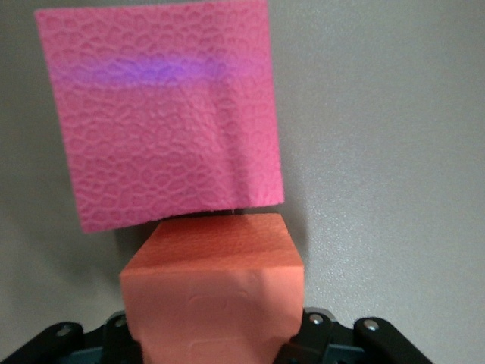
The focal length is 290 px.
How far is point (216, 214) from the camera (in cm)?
15.0
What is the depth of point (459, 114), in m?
0.14
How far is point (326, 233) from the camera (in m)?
0.15
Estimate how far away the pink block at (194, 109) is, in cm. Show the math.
Actual span ~ 5.8 cm
Edge pixels: (60, 121), (273, 103)
Apparent span = sqrt((273 - 60)**2 + (121 - 103)**2) = 214 px
Depth = focal length * actual span / apparent span = 290 * 5.8 / 214 = 7.9 cm
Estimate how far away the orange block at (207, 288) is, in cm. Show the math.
Actual span ~ 5.7 cm
Edge pixels: (121, 288), (303, 288)
Apparent span = 303 - 121 = 182 px
Depth = focal length * actual span / apparent span = 290 * 5.7 / 182 = 9.1 cm
